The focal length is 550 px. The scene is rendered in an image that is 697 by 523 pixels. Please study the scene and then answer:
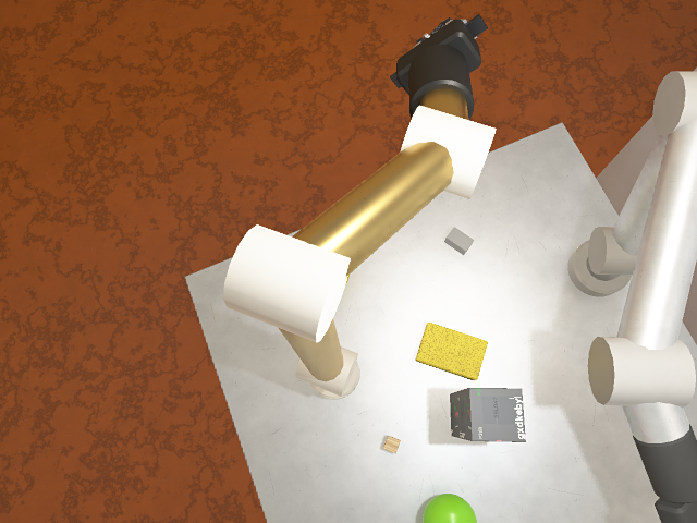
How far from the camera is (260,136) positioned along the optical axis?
2122 mm

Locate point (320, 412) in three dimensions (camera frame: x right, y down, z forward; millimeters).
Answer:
(-47, 253, 916)

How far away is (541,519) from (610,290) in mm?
381

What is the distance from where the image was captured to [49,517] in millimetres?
1781

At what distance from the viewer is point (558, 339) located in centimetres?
92.9

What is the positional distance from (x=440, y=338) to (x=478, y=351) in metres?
0.065

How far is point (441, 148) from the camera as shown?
46.6cm

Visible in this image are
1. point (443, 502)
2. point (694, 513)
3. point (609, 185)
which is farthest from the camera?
point (609, 185)

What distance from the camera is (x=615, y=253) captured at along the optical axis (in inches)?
32.07

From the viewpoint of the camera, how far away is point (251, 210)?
2.040 metres

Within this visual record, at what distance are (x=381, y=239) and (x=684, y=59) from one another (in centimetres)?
223.9

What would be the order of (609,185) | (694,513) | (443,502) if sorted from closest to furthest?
1. (694,513)
2. (443,502)
3. (609,185)

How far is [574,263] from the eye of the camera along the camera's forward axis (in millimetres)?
930

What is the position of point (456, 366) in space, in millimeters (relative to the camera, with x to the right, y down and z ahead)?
(178, 173, 901)

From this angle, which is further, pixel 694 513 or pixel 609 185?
pixel 609 185

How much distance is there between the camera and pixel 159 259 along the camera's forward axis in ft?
6.581

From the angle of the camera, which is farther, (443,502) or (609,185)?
(609,185)

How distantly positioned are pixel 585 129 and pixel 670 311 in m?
1.666

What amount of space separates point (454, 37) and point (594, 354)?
14.98 inches

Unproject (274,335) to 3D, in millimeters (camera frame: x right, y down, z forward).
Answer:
(-129, 129, 956)

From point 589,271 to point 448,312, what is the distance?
0.243m

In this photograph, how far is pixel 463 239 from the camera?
95.7 centimetres
